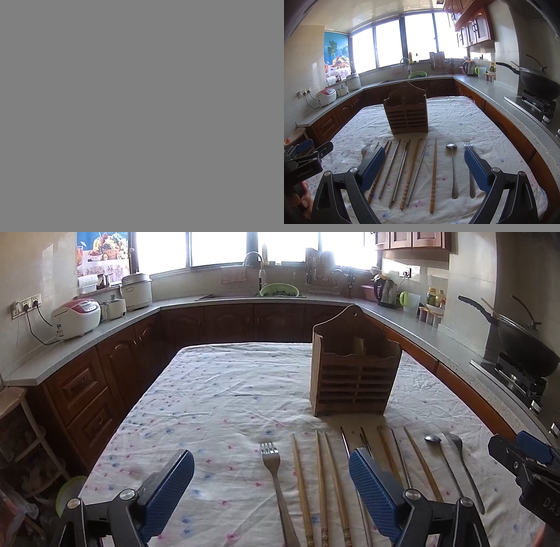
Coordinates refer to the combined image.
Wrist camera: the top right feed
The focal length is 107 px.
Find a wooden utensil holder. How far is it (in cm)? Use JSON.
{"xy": [406, 113], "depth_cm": 36.2}
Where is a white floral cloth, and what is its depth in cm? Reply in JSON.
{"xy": [456, 120], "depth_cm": 44.6}
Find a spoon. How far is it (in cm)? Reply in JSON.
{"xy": [453, 169], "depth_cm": 24.2}
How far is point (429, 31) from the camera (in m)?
1.658
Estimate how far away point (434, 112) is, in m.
0.546
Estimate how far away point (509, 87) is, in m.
0.645
